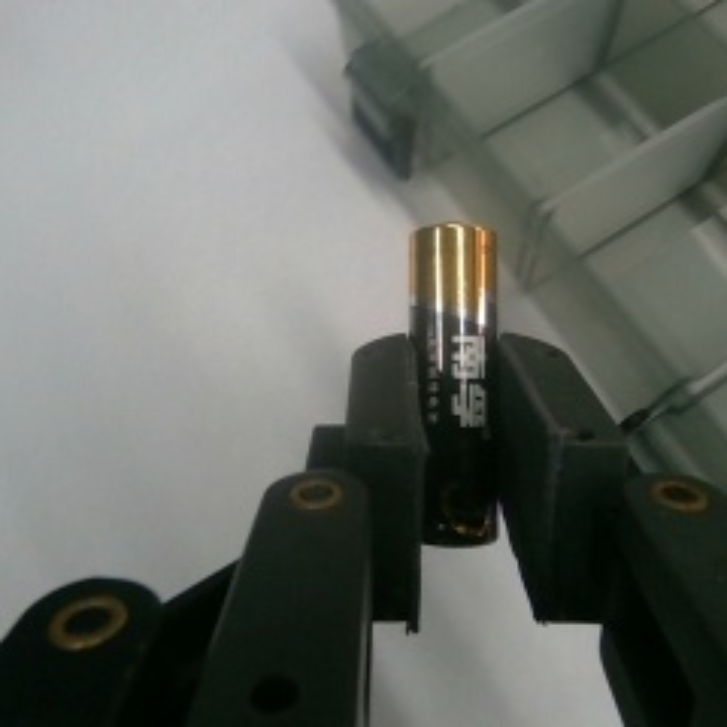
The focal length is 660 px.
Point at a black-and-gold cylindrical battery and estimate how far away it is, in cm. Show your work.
Location: (452, 249)
Opposite edges: (452, 225), (452, 543)
Size in the image = 543 - 225 = 318 px
True size: about 4.3 cm
Depth = focal length * true size / size in the image = 660 * 4.3 / 318 = 8.9 cm
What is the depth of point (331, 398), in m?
0.17
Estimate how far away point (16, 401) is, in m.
0.18
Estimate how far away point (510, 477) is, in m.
0.08
